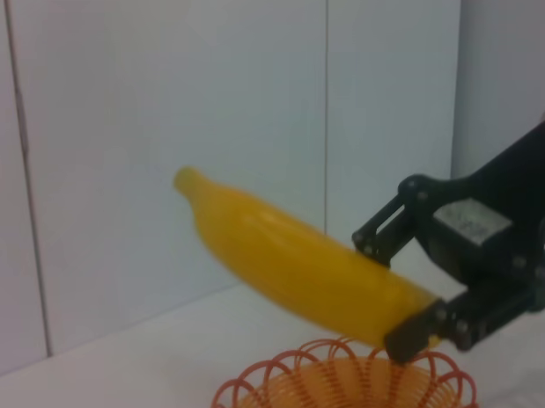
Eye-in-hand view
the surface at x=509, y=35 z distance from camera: 87.5 cm
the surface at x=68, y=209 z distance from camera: 45.5 cm
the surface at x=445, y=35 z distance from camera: 88.3 cm
